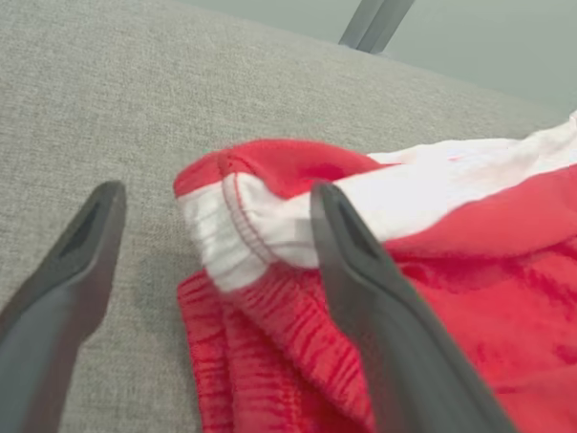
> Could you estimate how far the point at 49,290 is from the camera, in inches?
It's about 2.7 inches away.
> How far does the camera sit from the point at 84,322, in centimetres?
7.6 centimetres.
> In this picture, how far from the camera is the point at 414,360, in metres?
Close to 0.073 metres.
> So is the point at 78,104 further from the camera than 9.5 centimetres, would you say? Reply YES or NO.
YES
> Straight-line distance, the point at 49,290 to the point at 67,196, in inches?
I'd say 3.4 inches.
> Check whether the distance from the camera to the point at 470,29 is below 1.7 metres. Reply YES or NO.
YES
